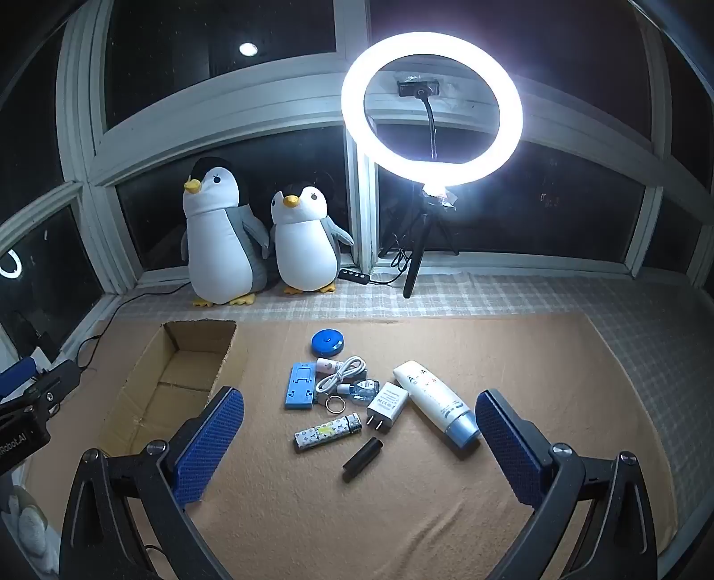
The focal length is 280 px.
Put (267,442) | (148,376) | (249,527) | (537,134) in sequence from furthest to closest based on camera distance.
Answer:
1. (537,134)
2. (148,376)
3. (267,442)
4. (249,527)

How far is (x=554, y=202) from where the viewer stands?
513 millimetres

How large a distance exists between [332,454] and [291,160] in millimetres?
524

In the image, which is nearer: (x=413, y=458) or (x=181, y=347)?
(x=413, y=458)

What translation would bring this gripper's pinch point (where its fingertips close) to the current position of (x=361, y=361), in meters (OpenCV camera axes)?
(0.003, 0.032, 0.242)

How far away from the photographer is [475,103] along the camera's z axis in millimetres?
352

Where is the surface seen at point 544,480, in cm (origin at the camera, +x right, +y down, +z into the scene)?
(5.3, 4.8, 5.4)

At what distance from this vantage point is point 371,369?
390mm

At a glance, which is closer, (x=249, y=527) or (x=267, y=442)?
(x=249, y=527)

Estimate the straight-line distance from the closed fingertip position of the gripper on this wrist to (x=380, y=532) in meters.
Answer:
0.21

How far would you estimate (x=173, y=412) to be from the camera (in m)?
0.32

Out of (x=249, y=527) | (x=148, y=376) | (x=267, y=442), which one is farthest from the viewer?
(x=148, y=376)

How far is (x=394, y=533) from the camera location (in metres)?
0.21

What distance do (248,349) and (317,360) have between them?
134 millimetres

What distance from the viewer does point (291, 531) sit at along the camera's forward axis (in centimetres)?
21.5

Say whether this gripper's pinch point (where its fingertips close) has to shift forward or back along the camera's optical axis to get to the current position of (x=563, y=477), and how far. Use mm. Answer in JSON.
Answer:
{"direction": "back", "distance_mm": 81}

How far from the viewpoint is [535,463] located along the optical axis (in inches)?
2.28

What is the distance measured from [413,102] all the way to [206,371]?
21.93 inches

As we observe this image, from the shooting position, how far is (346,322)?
471 mm

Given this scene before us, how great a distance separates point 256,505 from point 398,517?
15.5 centimetres

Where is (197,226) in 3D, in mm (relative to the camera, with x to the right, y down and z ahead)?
(-304, -159, 442)

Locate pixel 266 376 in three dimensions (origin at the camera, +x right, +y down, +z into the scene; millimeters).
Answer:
(-137, 97, 385)

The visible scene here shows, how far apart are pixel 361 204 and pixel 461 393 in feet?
1.23

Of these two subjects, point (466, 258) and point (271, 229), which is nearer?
point (271, 229)

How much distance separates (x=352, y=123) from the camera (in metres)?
0.34

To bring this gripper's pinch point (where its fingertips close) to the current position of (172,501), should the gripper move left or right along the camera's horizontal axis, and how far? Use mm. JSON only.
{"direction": "left", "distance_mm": 46}

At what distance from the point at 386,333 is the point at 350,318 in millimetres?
74
